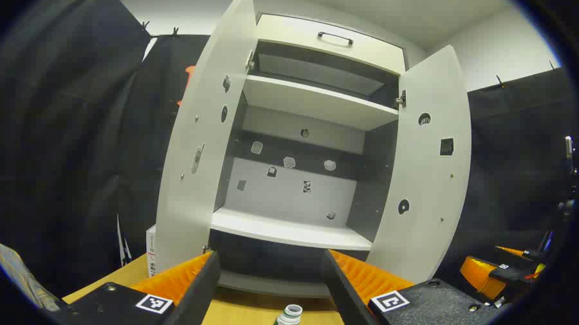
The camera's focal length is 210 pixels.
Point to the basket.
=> I can't find the basket in this picture.
